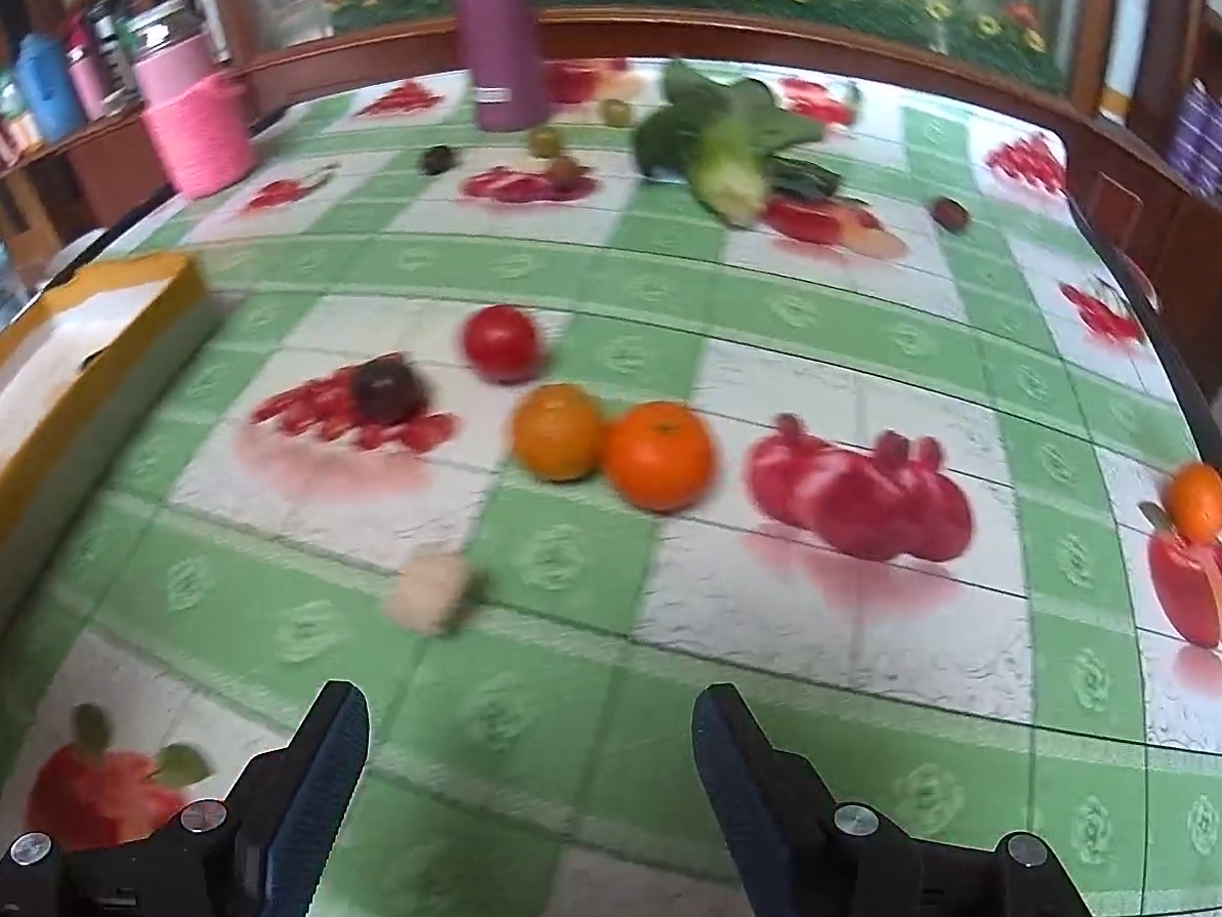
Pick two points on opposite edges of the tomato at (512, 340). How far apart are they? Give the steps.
Physical span ≈ 3.0 cm
Edge pixels: (466, 364), (538, 328)
Span in pixels = √((538 − 466)² + (364 − 328)²) = 80 px
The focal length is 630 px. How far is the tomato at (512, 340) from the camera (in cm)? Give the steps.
Depth = focal length × physical span / span in pixels = 630 × 3.0 / 80 = 23.6 cm
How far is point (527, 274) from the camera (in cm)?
28.7
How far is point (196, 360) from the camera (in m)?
0.29
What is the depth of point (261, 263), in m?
0.34
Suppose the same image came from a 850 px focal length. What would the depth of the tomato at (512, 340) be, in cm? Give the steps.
Depth = focal length × physical span / span in pixels = 850 × 3.0 / 80 = 31.9 cm
